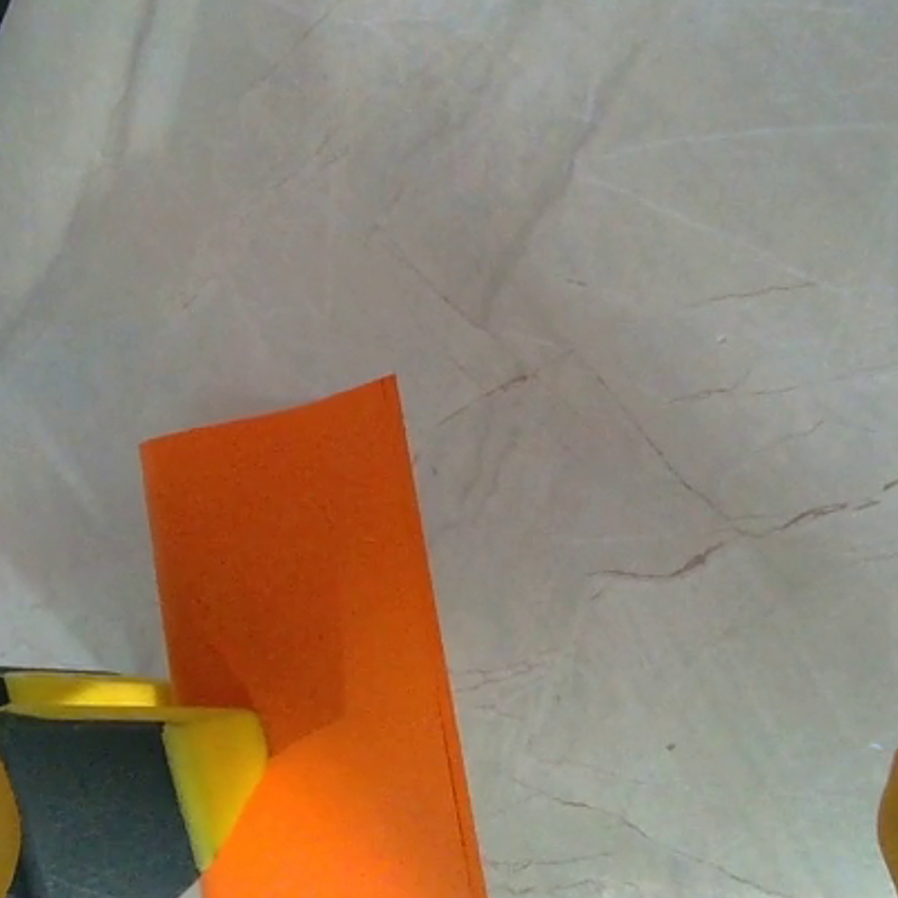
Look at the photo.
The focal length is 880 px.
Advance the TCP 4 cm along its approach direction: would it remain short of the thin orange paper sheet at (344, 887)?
Yes

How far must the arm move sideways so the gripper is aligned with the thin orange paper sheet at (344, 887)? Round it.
Left: 1 in

